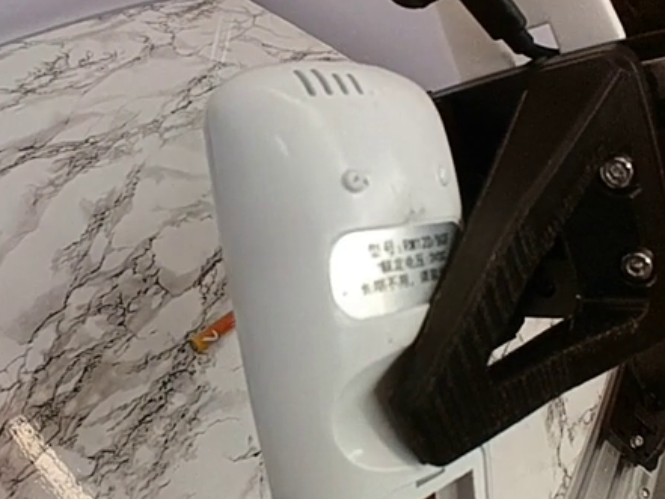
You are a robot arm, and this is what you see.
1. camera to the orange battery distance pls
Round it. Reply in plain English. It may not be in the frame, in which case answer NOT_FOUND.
I'd say 0.32 m.
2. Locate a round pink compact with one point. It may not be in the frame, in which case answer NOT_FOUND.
NOT_FOUND
